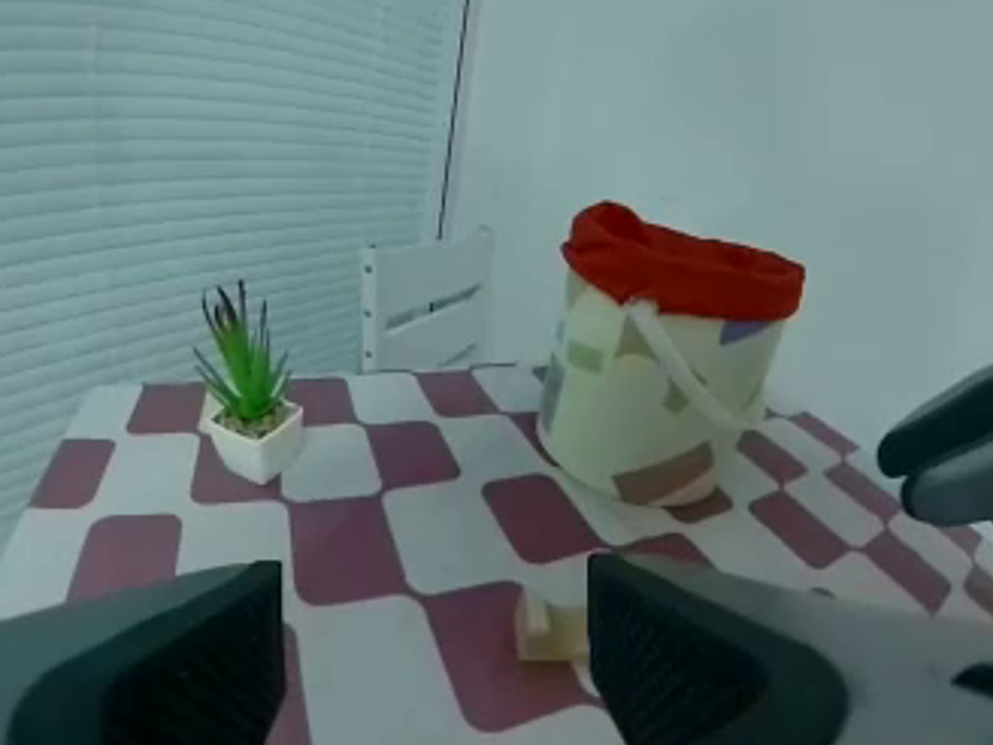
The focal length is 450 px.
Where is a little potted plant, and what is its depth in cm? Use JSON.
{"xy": [249, 419], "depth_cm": 30.6}
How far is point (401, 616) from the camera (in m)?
0.233
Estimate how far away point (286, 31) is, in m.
0.487
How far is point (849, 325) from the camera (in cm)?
66.6
